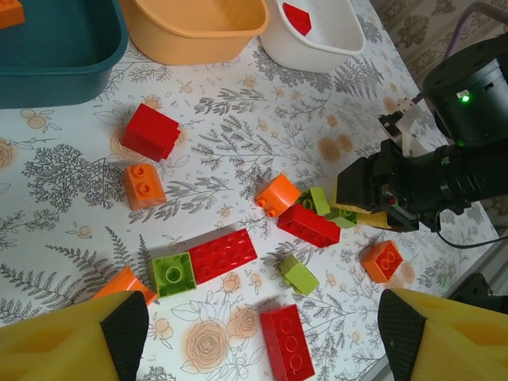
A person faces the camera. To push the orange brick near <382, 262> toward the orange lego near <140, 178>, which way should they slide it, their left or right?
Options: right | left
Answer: right
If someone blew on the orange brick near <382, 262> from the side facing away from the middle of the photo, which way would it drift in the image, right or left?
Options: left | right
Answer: left
